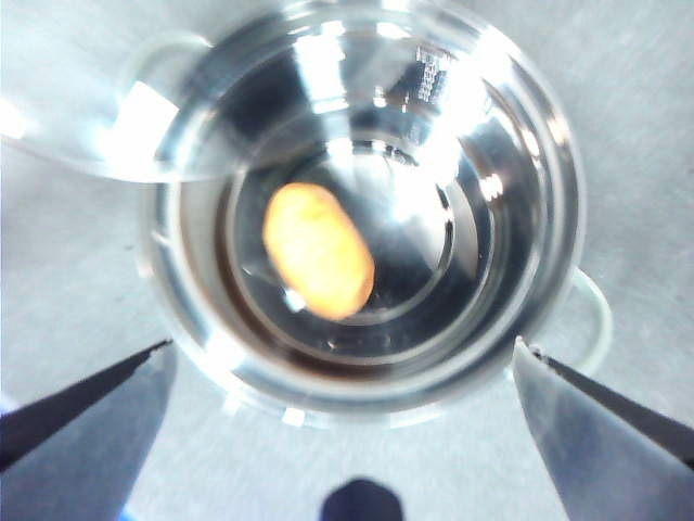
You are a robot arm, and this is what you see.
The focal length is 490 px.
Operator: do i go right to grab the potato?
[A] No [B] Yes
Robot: A
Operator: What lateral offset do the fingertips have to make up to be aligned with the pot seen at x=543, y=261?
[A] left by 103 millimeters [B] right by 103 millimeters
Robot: B
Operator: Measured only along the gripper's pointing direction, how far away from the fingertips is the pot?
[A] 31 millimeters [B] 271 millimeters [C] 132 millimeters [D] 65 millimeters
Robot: C
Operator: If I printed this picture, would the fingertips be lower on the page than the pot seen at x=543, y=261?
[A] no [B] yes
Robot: B
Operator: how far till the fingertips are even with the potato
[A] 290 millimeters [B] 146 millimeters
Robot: B
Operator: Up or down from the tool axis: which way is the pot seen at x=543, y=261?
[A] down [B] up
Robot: A
